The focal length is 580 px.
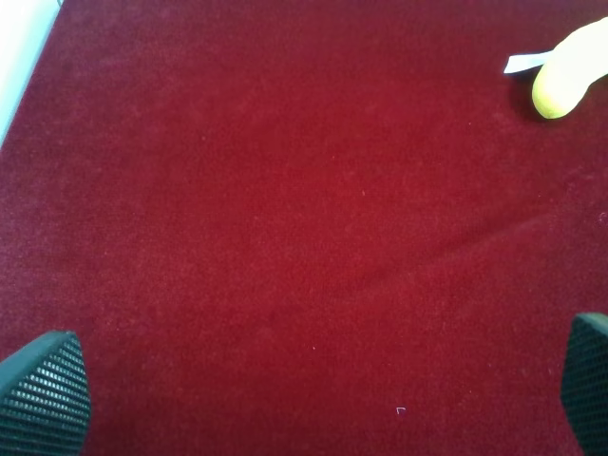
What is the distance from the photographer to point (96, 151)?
47.5 centimetres

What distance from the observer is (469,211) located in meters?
0.439

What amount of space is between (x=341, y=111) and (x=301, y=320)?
0.201 meters

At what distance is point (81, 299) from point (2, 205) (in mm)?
112

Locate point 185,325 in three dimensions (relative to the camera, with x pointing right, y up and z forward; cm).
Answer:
(-8.1, -6.4, 38.6)

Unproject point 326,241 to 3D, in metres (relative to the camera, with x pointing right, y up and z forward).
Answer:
(0.014, -0.009, 0.424)

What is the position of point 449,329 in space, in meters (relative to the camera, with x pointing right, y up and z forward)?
(0.094, -0.066, 0.384)

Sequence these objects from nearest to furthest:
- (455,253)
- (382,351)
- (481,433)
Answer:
1. (481,433)
2. (382,351)
3. (455,253)

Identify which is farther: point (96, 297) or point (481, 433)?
point (96, 297)

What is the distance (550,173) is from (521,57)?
0.139 meters

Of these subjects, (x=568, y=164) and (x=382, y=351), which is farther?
(x=568, y=164)

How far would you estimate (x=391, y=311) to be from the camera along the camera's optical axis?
39.1cm

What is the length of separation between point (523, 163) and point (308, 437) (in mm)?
274

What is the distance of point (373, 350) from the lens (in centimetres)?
37.5

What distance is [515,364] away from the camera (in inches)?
14.56

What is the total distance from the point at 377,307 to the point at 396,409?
6.9 centimetres

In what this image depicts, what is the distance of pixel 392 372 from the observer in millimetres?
367

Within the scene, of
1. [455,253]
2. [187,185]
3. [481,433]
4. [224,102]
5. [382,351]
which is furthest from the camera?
[224,102]

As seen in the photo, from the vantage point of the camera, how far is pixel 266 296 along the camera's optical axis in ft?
1.305

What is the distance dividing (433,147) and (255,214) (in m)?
0.158

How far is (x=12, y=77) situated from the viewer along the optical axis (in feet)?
1.716

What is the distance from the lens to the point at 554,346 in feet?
1.237
